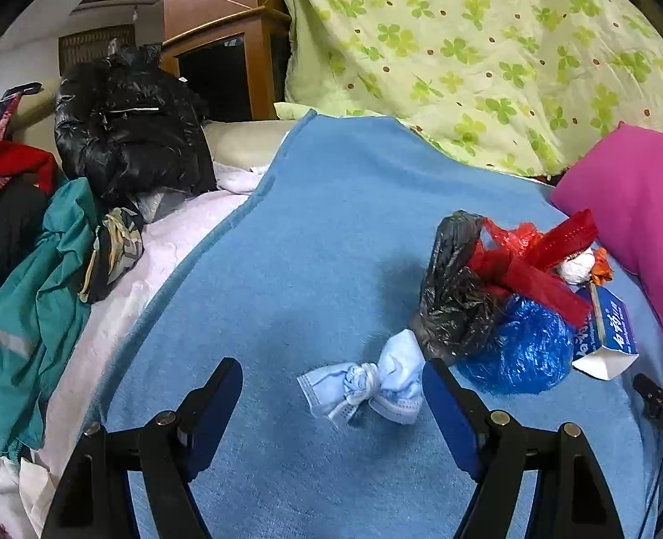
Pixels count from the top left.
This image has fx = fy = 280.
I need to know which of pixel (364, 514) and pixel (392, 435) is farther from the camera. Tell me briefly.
Pixel (392, 435).
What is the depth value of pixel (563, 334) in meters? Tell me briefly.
Somewhere near 0.14m.
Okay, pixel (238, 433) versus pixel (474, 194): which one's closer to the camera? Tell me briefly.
That would be pixel (238, 433).
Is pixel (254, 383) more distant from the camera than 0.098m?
yes
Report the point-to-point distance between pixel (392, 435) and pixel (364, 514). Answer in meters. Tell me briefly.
Roughly 0.06m.
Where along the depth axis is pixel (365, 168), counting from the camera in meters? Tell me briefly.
The camera is 0.46m from pixel (365, 168).
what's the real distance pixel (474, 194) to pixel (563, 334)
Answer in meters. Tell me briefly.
Around 0.34m.
